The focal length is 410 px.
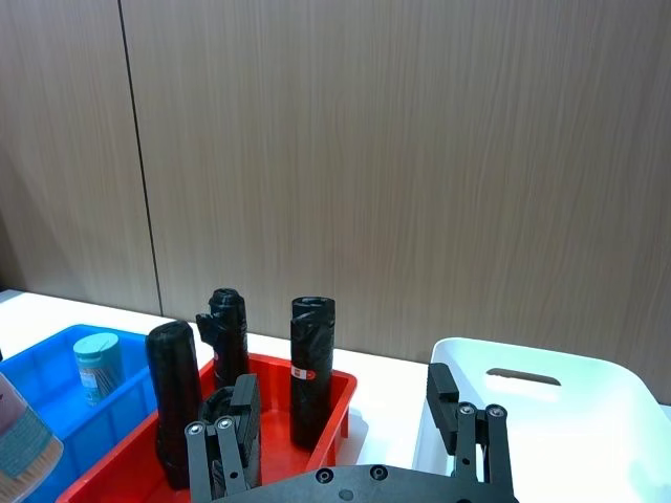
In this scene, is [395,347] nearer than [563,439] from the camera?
No

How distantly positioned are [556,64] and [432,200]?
0.671ft

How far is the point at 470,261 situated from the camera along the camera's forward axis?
21.81 inches

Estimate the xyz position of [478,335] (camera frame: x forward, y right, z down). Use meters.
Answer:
(0.583, 0.205, 0.118)

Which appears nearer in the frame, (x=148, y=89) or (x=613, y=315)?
(x=613, y=315)

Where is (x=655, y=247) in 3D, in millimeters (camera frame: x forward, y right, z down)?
(483, 380, -5)

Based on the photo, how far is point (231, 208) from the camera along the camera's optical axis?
63.7cm

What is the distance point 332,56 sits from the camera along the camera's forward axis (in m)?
0.53

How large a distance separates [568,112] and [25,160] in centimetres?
85.1

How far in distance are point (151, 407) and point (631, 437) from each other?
50.6 cm

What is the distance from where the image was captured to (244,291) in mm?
675

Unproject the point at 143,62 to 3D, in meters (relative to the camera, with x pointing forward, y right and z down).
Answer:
(0.605, -0.281, -0.281)

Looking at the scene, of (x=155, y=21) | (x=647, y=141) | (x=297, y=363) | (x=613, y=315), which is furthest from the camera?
(x=155, y=21)

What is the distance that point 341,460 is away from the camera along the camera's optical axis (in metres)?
0.44

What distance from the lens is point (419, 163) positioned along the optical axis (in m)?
0.54

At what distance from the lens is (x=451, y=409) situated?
14.1 centimetres

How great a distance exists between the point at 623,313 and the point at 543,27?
35.8 centimetres

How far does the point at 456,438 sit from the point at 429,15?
1.610 ft

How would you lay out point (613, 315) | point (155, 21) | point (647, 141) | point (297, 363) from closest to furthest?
point (297, 363) → point (647, 141) → point (613, 315) → point (155, 21)

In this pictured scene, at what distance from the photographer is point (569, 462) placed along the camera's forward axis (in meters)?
0.43

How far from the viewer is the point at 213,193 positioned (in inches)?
25.12

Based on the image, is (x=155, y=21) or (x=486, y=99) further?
(x=155, y=21)
